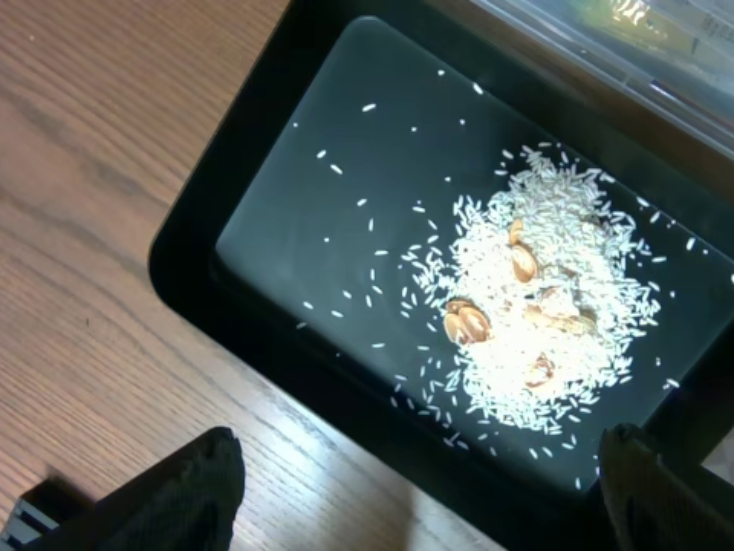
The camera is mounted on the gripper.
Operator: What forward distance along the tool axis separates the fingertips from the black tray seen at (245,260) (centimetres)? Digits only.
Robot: 18.5
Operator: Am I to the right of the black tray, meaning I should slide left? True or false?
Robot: true
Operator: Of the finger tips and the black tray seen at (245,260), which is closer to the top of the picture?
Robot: the black tray seen at (245,260)
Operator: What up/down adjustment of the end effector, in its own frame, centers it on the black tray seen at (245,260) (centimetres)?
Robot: 4.3 down
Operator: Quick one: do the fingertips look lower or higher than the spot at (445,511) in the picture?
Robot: higher
